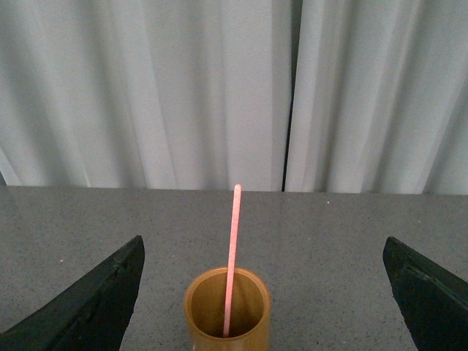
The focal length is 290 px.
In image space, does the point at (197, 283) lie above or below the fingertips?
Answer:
below
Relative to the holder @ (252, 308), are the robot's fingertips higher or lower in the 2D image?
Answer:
higher
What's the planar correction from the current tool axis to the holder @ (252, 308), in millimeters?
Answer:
10 mm to the right; 193 mm down
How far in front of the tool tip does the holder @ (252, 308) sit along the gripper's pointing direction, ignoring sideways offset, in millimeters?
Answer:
approximately 114 mm
